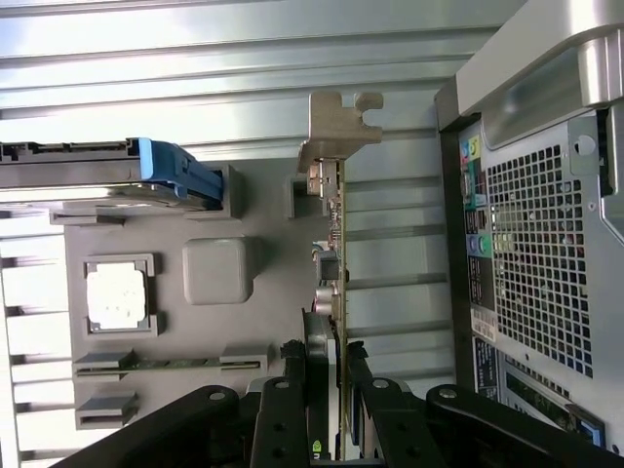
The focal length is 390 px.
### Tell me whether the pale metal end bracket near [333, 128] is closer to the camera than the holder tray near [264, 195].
Yep.

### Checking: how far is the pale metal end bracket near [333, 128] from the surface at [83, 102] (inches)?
11

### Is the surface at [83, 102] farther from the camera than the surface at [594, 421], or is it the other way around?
surface at [83, 102]

